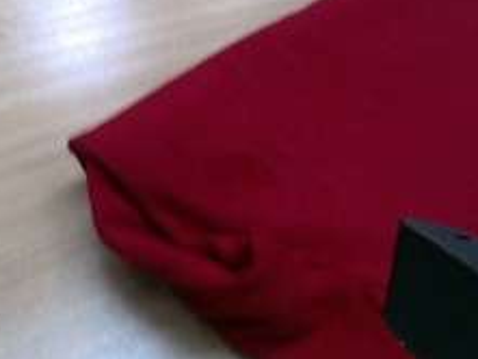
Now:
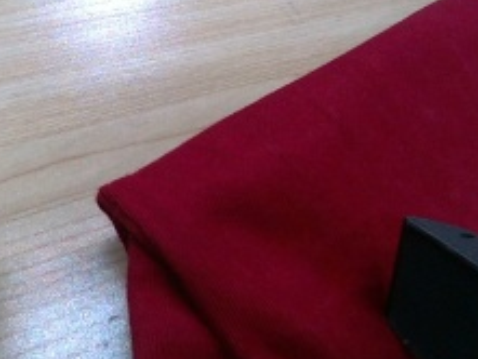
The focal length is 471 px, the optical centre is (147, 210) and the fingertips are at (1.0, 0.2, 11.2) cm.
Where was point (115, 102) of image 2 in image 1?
[83, 102]
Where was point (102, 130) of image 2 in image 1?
[75, 119]
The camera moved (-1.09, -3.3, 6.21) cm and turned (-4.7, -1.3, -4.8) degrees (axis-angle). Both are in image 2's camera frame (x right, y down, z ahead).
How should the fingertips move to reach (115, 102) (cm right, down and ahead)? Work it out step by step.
In image 1: (83, 102)
Lens distortion: small
With the camera's turn undone = (83, 102) rotated by (4.7, 1.3, 4.8) degrees = (104, 56)
Shift in y = 56 - 102 = -46 px
Pixels from centre = 56 - 210 = -154 px
Depth = (focal length * move down - pixels from centre * move ahead) / shift = (471 * (-3.3) - (-154) * 6.21) / (-46) = (-1554.3 - (-956.34)) / (-46) = -597.96 / (-46) = 13.0 cm
Right of the camera = (x - centre x) * depth / focal length = (115 - 147) * 13.0 / 471 = -0.9 cm
Down from the camera = (y - centre y) * depth / focal length = (102 - 210) * 13.0 / 471 = -3.0 cm
Offset = (right, down, depth) - fingertips = (-0.9, -3.0, 13.0) - (1.0, 0.2, 11.2) = (-1.9, -3.2, 1.8) cm
Between the fingers? no
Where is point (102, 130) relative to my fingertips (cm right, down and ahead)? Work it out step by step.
In image 1: (75, 119)
Lens distortion: small
With the camera's turn undone = (75, 119) rotated by (4.7, 1.3, 4.8) degrees = (94, 73)
Shift in y = 73 - 130 = -57 px
Pixels from centre = 73 - 210 = -137 px
Depth = (focal length * move down - pixels from centre * move ahead) / shift = (471 * (-3.3) - (-137) * 6.21) / (-57) = (-1554.3 - (-850.77)) / (-57) = -703.53 / (-57) = 12.3 cm
Right of the camera = (x - centre x) * depth / focal length = (102 - 147) * 12.3 / 471 = -1.2 cm
Down from the camera = (y - centre y) * depth / focal length = (130 - 210) * 12.3 / 471 = -2.1 cm
Offset = (right, down, depth) - fingertips = (-1.2, -2.1, 12.3) - (1.0, 0.2, 11.2) = (-2.2, -2.3, 1.1) cm
Between the fingers? no
